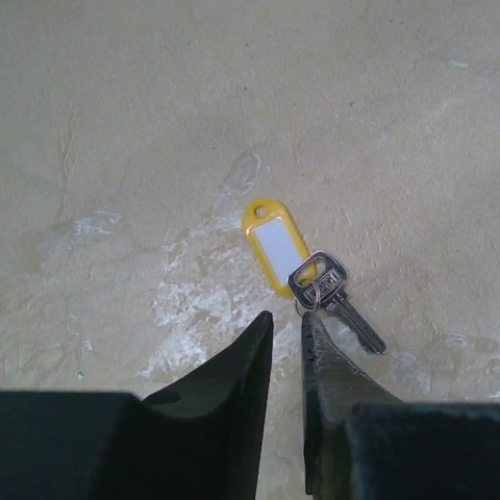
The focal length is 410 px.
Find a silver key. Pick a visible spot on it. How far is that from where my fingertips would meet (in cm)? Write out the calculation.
Where the fingertips would meet: at (288, 321), depth ≈ 14.8 cm
Silver key: at (322, 292), depth ≈ 18.1 cm
Ahead = object depth − fingertip depth = 18.1 − 14.8 = 3.3 cm
Right of the fingertips ≈ 1.3 cm
Down from the fingertips ≈ -0.8 cm
Straight-line distance = √(ahead² + right² + down²) = √(3.3² + 1.3² + (-0.8)²) = 3.6 cm
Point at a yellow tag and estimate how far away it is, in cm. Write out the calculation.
Position in the image: (269, 228)
Edge pixels: (256, 257), (299, 235)
Span in the image = √((299 − 256)² + (257 − 235)²) = 48 px
Physical span ≈ 2.2 cm
Depth = focal length × physical span ÷ span in the image = 410 × 2.2 ÷ 48 = 18.8 cm
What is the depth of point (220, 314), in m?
0.19
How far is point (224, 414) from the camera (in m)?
0.06
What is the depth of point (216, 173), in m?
0.20
